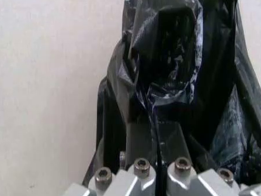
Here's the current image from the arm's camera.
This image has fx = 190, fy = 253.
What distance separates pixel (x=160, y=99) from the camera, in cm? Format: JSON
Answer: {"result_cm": 12.7}
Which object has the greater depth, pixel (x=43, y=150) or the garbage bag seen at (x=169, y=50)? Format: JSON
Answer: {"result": "pixel (x=43, y=150)"}
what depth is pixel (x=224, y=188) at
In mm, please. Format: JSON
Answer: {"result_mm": 71}
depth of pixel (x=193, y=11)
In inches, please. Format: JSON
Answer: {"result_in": 4.8}
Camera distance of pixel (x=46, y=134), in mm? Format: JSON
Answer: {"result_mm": 281}
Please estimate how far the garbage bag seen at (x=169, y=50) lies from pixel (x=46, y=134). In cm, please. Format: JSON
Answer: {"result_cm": 22.4}
